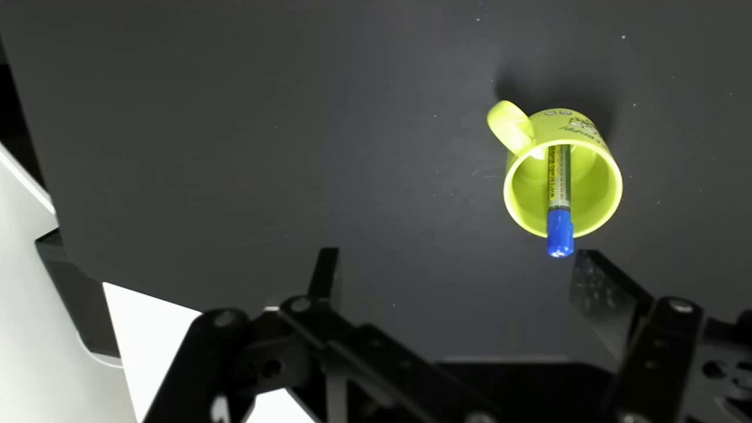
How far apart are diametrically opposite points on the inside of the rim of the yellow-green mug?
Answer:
80 millimeters
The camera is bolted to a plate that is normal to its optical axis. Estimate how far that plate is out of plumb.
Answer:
57 degrees
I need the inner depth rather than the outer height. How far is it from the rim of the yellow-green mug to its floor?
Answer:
90 millimeters
